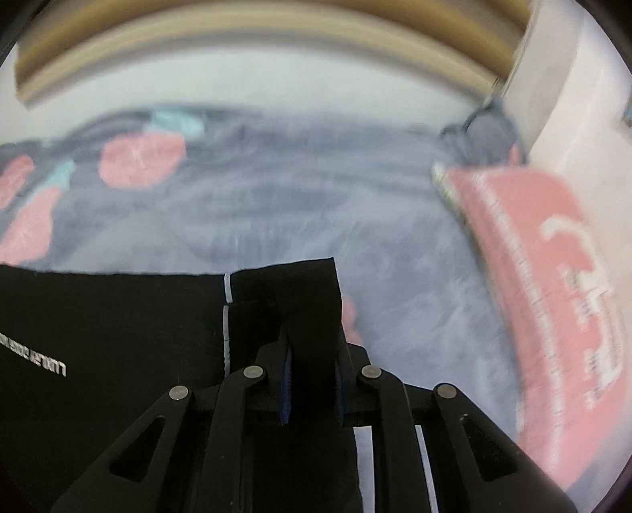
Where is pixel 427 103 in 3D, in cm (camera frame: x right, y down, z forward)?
(27.3, -37.5, 47.7)

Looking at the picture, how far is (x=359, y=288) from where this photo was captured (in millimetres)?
305

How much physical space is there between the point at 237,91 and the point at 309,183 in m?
0.302

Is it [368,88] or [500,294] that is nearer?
[500,294]

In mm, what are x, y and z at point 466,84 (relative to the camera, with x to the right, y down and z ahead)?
(360, -414, 403)

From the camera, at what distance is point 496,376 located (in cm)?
25.6

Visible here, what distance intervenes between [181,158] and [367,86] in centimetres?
41.9

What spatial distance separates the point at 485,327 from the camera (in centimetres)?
30.0

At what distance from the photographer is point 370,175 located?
0.422 m

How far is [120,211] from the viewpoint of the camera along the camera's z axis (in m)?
0.304

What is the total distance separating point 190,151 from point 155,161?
7.2 cm

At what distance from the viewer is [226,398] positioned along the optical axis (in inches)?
2.43

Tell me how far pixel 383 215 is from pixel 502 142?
387 mm

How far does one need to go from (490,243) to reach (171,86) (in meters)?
0.716

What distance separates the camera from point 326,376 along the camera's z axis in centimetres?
9.2

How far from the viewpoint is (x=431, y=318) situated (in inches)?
11.65

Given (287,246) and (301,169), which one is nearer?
(287,246)

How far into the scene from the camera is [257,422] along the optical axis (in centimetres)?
6.2

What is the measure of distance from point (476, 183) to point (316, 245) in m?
0.326

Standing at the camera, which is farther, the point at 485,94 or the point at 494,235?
the point at 485,94

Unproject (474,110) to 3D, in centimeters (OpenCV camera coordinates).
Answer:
(41.9, -38.9, 47.2)
